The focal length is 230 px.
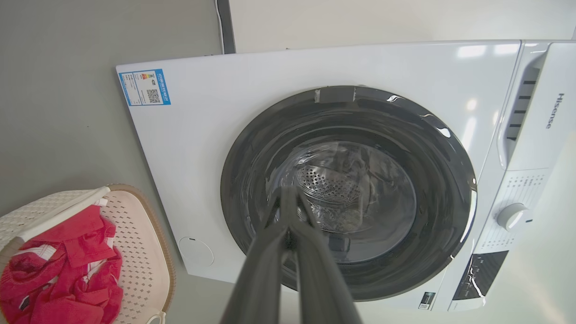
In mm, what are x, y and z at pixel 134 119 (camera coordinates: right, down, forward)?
(-334, -93, 500)

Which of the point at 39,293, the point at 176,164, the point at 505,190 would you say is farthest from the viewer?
the point at 176,164

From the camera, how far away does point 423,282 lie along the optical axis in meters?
0.446

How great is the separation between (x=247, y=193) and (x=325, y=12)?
631 millimetres

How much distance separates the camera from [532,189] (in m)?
0.392

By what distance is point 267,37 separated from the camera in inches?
31.81

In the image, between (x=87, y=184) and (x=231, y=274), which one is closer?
(x=87, y=184)

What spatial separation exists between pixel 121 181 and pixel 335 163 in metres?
0.464

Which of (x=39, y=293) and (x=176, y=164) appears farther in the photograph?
(x=176, y=164)

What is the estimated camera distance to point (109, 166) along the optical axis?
18.60 inches

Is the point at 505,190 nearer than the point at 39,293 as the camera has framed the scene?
No

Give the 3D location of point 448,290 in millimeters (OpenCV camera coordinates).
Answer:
(389, 311, 519)

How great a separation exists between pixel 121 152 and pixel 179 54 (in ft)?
1.132

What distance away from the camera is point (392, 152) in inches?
15.90

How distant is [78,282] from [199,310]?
0.527 metres

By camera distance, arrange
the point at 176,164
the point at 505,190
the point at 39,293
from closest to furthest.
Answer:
1. the point at 39,293
2. the point at 505,190
3. the point at 176,164

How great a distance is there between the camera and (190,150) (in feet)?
1.643

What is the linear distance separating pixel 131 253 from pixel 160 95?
329 millimetres

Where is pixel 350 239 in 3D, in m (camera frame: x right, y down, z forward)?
(0.144, 0.178, 0.516)

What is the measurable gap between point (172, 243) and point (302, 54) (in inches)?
23.70

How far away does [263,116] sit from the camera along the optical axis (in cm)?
42.1

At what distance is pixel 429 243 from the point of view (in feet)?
1.384

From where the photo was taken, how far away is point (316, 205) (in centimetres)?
50.7
